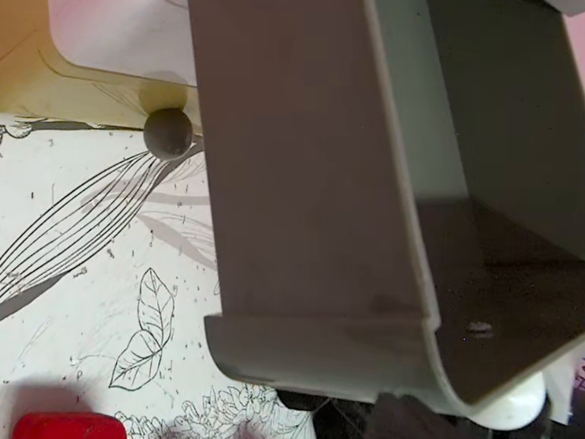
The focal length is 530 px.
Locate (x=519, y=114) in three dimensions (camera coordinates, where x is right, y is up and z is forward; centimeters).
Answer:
(9.9, 4.8, 28.3)

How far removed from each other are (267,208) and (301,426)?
0.300m

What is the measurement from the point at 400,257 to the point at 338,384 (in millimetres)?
31

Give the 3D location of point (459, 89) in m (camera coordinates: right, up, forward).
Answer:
(0.079, 0.063, 0.295)

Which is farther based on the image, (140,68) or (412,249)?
(140,68)

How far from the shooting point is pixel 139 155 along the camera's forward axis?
1.040ft

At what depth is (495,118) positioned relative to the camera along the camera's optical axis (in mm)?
289

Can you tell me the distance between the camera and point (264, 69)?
0.137 m

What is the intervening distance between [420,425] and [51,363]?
0.209 m

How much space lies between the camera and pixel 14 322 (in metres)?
0.241

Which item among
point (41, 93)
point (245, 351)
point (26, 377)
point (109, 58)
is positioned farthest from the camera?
point (26, 377)

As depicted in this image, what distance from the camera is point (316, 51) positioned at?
129 mm

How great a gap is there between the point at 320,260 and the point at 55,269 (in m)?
0.182

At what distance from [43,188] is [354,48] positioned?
19.9 centimetres

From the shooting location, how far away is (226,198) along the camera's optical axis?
0.482 feet

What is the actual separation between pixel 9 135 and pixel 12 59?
48mm

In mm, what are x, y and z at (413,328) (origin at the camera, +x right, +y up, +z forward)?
(21, -18, 118)

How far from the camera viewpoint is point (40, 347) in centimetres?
25.2

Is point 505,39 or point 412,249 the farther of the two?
point 505,39

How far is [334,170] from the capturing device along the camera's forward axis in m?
0.128

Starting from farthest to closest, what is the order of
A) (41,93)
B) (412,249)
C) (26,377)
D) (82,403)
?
(82,403) > (26,377) > (41,93) > (412,249)

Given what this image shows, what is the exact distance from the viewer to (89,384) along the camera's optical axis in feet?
0.894

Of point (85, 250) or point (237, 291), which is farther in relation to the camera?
point (85, 250)
